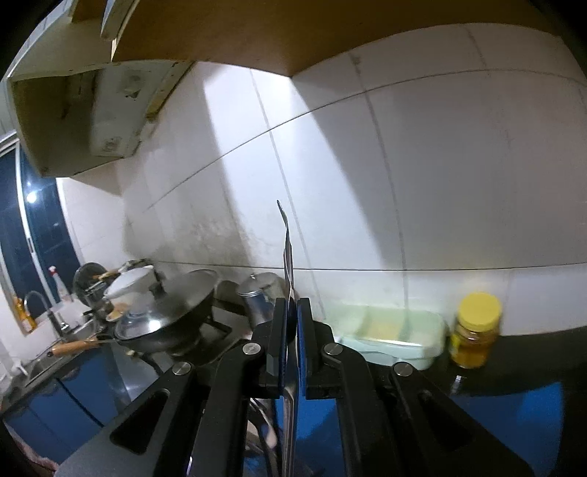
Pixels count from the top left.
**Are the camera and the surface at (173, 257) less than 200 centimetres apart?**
Yep

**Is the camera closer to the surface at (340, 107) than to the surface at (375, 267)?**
Yep

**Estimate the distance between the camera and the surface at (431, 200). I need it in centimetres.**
28.6 centimetres

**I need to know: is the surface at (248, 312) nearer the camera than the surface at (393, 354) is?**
Nope

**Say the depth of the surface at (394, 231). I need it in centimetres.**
34.2 centimetres

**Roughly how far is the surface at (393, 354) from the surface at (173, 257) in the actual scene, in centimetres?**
99.3 centimetres

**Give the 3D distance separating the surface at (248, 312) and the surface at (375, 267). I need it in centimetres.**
29.3 centimetres

